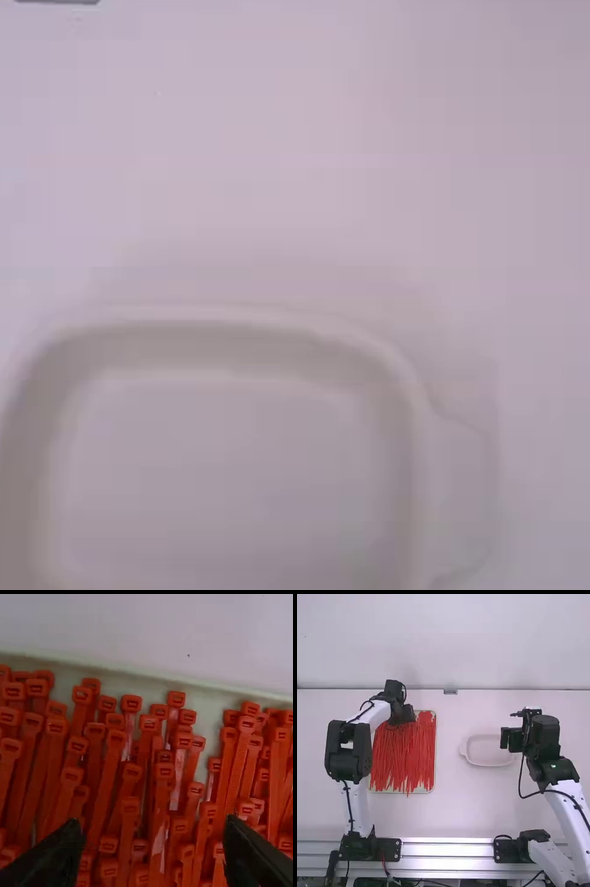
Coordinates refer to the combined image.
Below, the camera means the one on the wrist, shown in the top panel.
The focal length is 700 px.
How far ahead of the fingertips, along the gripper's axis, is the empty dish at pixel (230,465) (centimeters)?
16.8 cm

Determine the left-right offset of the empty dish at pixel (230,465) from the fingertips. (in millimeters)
39 mm to the left

